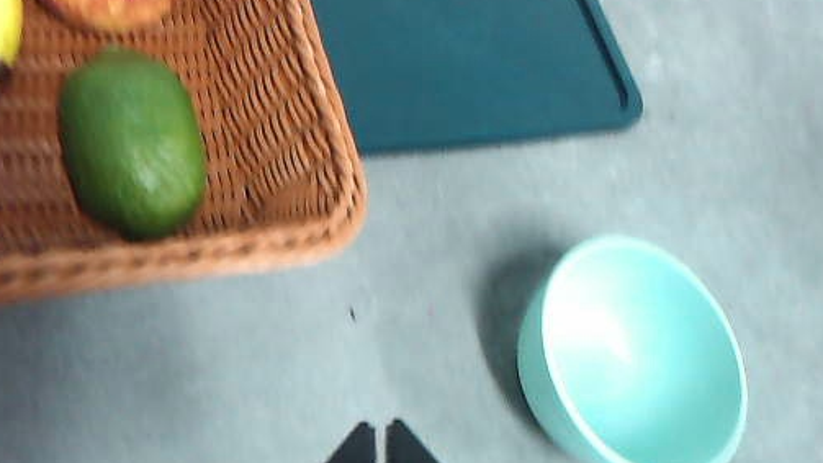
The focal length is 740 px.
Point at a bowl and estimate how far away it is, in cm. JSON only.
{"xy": [629, 354], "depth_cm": 42.3}
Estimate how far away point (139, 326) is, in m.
0.320
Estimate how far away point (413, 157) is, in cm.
41.8
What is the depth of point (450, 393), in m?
0.370
